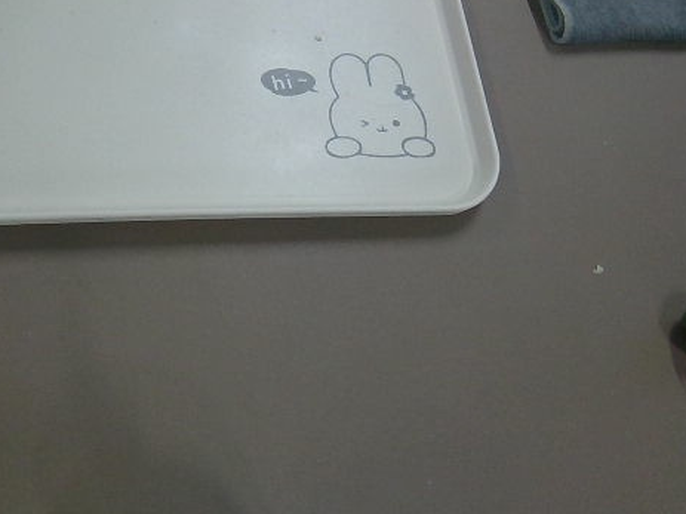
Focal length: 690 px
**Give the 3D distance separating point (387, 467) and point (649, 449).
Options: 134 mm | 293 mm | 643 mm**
134 mm

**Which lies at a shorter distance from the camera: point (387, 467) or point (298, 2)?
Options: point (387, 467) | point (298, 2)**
point (387, 467)

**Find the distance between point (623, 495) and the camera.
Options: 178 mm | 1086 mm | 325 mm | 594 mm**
325 mm

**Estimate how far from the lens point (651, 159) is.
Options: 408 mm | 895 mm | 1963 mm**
408 mm

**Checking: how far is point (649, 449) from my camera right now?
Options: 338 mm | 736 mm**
338 mm

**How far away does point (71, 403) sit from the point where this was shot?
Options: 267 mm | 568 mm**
267 mm

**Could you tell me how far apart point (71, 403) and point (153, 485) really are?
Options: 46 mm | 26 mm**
46 mm

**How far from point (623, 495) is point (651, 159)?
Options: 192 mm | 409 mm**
192 mm

